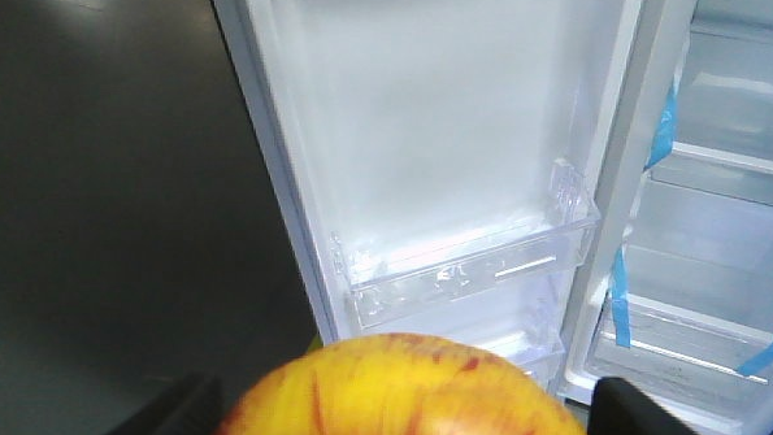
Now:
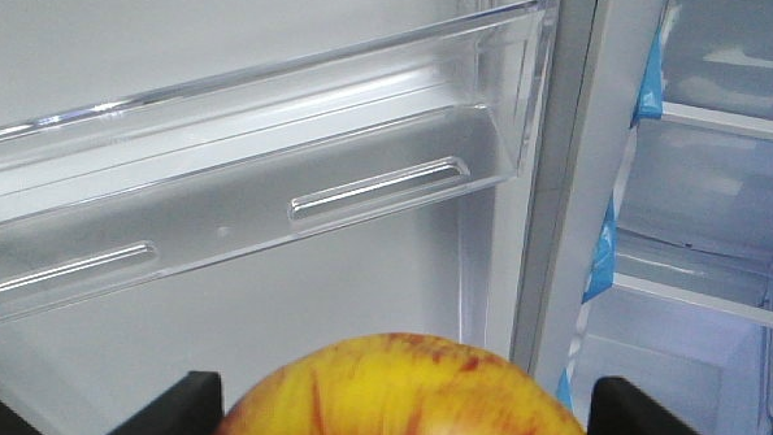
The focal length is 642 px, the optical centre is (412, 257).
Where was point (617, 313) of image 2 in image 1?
[656, 225]
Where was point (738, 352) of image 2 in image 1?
[766, 253]
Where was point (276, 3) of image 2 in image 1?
out of view
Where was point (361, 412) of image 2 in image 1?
moved
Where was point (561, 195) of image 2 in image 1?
[653, 29]
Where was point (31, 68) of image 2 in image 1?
out of view
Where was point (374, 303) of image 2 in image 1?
[509, 104]
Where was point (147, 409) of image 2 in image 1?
on the gripper
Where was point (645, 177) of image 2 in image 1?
[689, 90]
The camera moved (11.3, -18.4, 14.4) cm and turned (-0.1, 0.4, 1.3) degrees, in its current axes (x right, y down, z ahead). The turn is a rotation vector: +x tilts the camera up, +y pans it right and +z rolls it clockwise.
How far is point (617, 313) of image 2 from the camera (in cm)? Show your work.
Same point in image 1: (656, 225)
Lens distortion: small
Without the rotation = (656, 225) rotated by (0.1, -0.4, -1.3) degrees = (650, 218)
Parallax in y = 218 - 313 = -95 px
Pixels from centre = 218 - 257 = -39 px
Depth = (focal length * move down - pixels from centre * move ahead) / parallax = (642 * (-18.4) - (-39) * 14.4) / (-95) = (-11812.8 - (-561.6)) / (-95) = -11251.2 / (-95) = 118.4 cm
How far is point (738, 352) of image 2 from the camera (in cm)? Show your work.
Same point in image 1: (766, 253)
Lens distortion: small
Without the rotation = (766, 253) rotated by (0.1, -0.4, -1.3) degrees = (760, 244)
Parallax in y = 244 - 352 = -108 px
Pixels from centre = 244 - 257 = -13 px
Depth = (focal length * move down - pixels from centre * move ahead) / parallax = (642 * (-18.4) - (-13) * 14.4) / (-108) = (-11812.8 - (-187.2)) / (-108) = -11625.6 / (-108) = 107.6 cm
